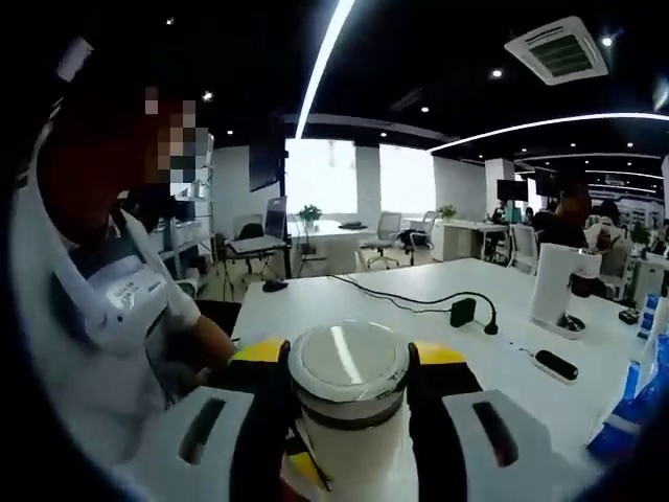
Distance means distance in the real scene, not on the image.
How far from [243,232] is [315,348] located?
3.316 m

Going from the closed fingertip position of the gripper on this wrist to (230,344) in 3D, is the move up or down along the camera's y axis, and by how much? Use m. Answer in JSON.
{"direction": "down", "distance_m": 0.145}

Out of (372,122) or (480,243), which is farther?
(372,122)

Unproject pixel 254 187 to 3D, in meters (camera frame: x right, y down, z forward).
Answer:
(-0.591, -0.364, 1.314)

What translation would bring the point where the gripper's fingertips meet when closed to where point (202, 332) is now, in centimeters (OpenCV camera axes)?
(-31.8, 13.4, 24.4)

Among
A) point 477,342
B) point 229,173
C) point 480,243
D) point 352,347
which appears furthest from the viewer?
point 229,173

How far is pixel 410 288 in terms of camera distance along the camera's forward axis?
30.55 inches

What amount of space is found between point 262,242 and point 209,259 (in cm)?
285.9

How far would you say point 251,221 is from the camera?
10.446ft

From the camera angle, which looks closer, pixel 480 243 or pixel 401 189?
pixel 480 243

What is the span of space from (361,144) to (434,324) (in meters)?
5.386

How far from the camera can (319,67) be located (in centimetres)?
186.9

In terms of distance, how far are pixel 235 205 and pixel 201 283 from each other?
7.224 feet

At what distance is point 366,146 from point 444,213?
8.503 ft

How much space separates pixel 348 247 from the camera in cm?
316.2

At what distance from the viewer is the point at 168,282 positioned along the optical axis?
0.347m

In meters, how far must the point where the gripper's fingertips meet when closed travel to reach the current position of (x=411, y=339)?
0.392

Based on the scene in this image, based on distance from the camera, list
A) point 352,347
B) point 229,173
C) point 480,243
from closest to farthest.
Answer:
point 352,347
point 480,243
point 229,173

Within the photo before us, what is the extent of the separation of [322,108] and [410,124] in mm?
1905

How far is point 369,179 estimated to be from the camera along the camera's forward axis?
531.7 centimetres

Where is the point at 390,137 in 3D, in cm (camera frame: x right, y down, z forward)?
(116.8, -278.0, 522.3)

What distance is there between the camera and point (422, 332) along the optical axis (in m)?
0.481

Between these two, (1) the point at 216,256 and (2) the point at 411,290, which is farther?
(1) the point at 216,256

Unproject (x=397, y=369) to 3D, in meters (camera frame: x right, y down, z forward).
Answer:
(0.022, 0.054, 0.081)

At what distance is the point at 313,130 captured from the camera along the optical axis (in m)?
4.646

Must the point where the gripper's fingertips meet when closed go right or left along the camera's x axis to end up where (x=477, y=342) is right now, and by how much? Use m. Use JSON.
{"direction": "right", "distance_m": 0.289}

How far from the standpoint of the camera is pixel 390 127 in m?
4.371
